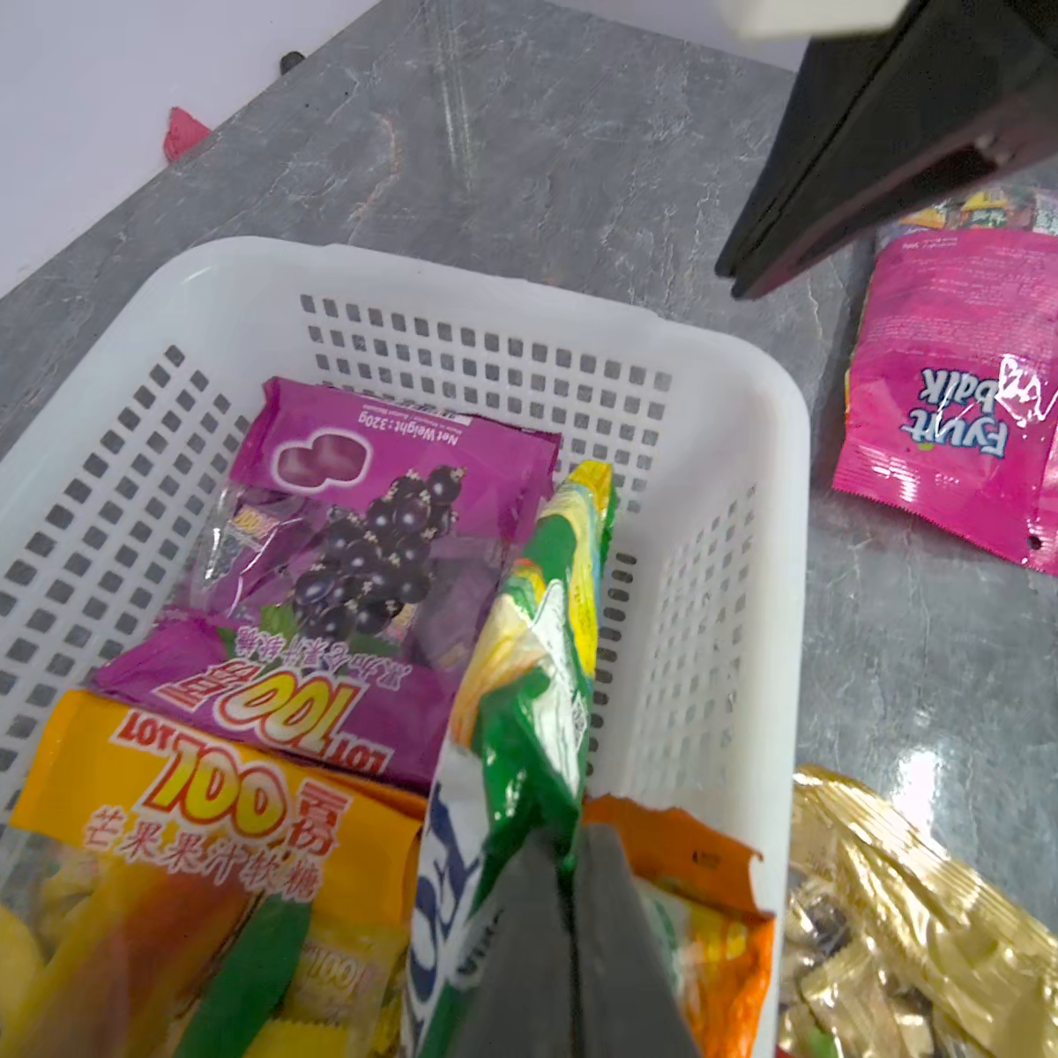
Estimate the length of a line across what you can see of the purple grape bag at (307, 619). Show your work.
True span: about 12.9 cm
Opposite edges: (255, 745), (397, 404)
Span in pixels = sqrt((397 - 255)^2 + (745 - 404)^2) = 369 px
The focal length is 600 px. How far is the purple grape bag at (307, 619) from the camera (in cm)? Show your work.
Distance from the camera = focal length * true span / span in pixels = 600 * 12.9 / 369 = 21.0 cm
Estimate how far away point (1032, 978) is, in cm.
21.7
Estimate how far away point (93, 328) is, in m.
0.374
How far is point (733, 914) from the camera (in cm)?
13.8
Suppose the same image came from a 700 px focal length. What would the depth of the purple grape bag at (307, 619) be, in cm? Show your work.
Distance from the camera = focal length * true span / span in pixels = 700 * 12.9 / 369 = 24.5 cm
